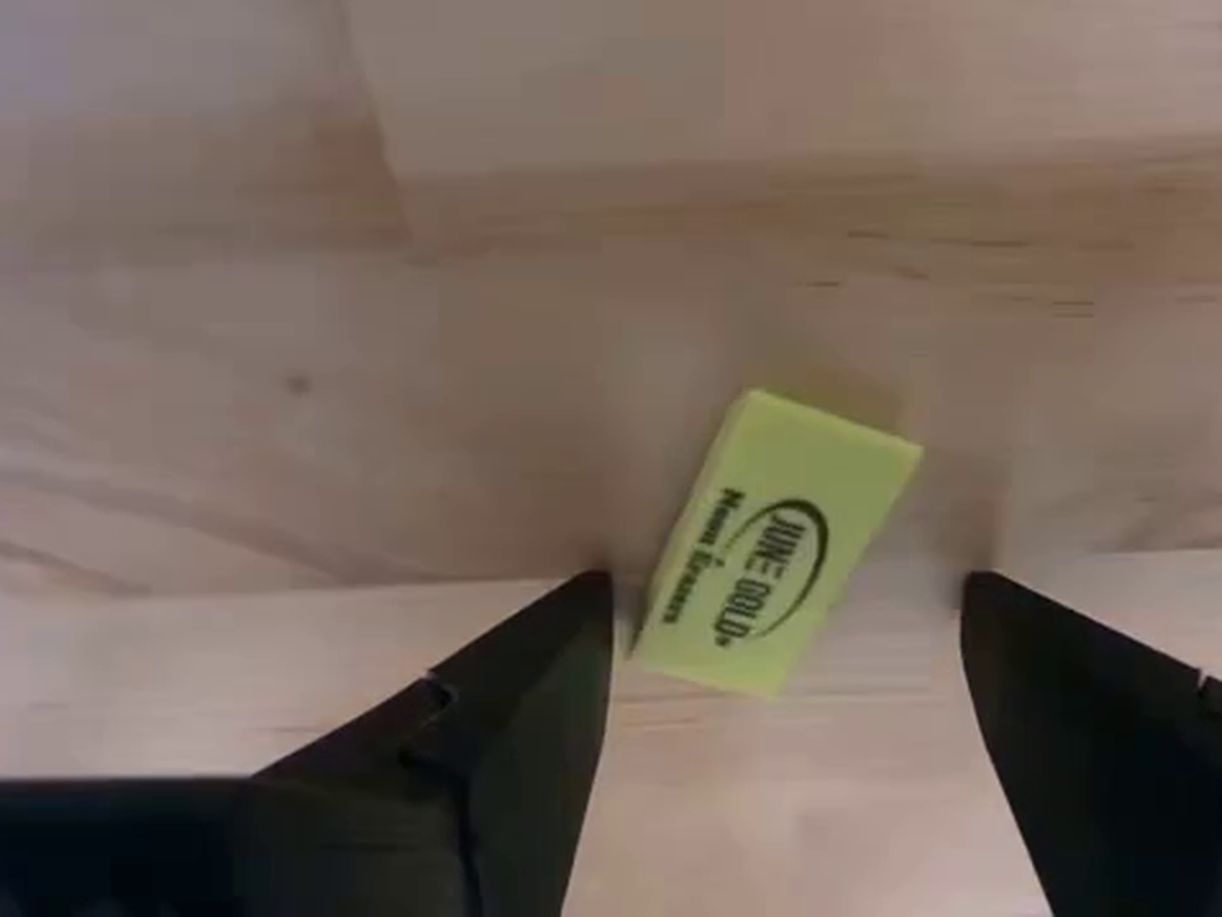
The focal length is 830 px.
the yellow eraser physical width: 22 millimetres
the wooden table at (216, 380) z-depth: 92 millimetres
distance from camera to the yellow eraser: 100 millimetres
